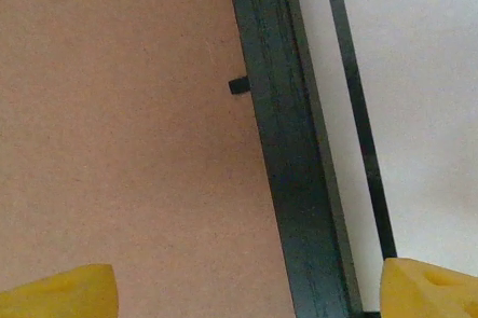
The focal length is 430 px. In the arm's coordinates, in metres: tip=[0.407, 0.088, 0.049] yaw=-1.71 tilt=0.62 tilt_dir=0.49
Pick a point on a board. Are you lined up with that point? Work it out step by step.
Board: at (54, 101)
Spot straight below the gripper: (281, 255)
Offset right in the picture ≈ -0.088 m
Offset up in the picture ≈ 0.046 m
Picture right, in the arm's axes = (cos(yaw), sin(yaw)) = (cos(-1.71), sin(-1.71)) = (-0.139, -0.990)
Picture up, in the arm's axes = (-sin(yaw), cos(yaw)) = (0.990, -0.139)
Move = offset right × picture right + offset up × picture up = -0.088 × (-0.139, -0.990) + 0.046 × (0.990, -0.139) = (0.058, 0.081) m
New position = tip + move = (0.407, 0.088) + (0.058, 0.081) = (0.465, 0.169) m
Distance to move = √(0.058² + 0.081²) = 0.100 m
Lined up (within 0.02 m)? 0.100 ≥ 0.02, so no
